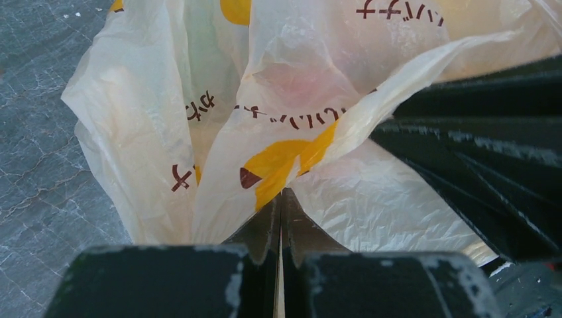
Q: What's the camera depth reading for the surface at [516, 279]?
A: It's about 0.284 m away.
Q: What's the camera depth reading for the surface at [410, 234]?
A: It's about 0.167 m away.
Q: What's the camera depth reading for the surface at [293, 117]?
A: It's about 0.152 m away.
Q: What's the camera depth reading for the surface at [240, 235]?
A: It's about 0.086 m away.
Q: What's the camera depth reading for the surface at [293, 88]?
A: It's about 0.157 m away.
